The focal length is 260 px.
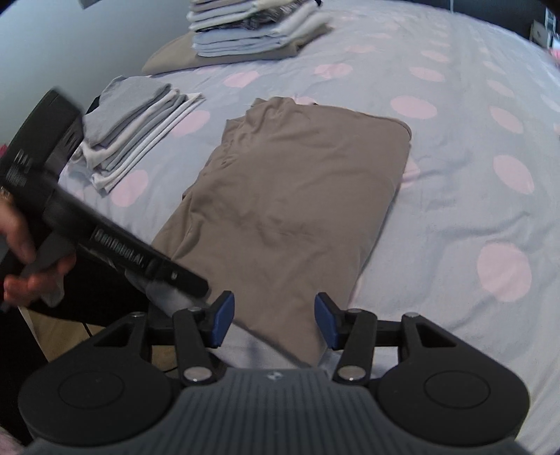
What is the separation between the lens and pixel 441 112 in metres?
0.303

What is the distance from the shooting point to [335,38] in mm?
527

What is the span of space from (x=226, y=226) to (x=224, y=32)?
0.505 metres

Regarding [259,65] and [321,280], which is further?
[259,65]

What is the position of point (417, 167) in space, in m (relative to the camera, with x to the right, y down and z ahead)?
(0.158, -0.077, 0.258)

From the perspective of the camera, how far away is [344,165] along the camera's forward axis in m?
0.252

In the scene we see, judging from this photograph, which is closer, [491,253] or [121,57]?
[491,253]

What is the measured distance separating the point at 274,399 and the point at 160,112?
19.10 inches

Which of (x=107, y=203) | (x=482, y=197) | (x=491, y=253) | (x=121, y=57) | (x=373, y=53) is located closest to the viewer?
(x=491, y=253)

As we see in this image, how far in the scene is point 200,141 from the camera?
367 millimetres

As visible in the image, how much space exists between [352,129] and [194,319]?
0.874 feet

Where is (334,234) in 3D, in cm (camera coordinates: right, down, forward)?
(5.0, -0.2, 22.0)

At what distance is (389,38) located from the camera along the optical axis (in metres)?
0.501

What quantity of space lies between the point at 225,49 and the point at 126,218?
466 millimetres

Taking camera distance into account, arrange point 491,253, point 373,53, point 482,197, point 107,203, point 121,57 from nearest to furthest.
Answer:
point 491,253
point 482,197
point 107,203
point 373,53
point 121,57

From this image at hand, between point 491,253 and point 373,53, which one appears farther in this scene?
point 373,53

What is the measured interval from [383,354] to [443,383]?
0.142 m

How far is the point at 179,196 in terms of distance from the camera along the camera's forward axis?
312 mm

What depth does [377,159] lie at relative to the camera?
25.1 cm

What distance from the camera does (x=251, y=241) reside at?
237mm

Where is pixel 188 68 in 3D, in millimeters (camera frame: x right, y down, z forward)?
(-239, -464, 594)

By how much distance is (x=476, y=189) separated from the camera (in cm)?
22.7

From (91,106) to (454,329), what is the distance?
0.784 metres
